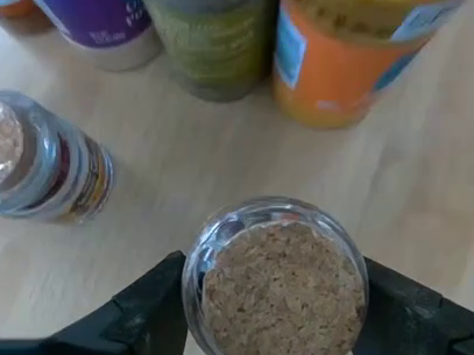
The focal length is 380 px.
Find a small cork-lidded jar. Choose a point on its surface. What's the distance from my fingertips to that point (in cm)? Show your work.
Where the fingertips would meet: at (262, 266), depth ≈ 11.0 cm
Small cork-lidded jar: at (277, 286), depth ≈ 7.3 cm
Forward = object depth - fingertip depth = 7.3 - 11.0 = -3.7 cm
Right of the fingertips ≈ 0.0 cm
Down from the fingertips ≈ -0.2 cm
Total distance = √(forward² + right² + down²) = √((-3.7)² + 0.0² + (-0.2)²) = 3.7 cm
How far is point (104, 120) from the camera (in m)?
0.166
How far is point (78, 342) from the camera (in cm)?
5.7
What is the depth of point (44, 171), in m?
0.112
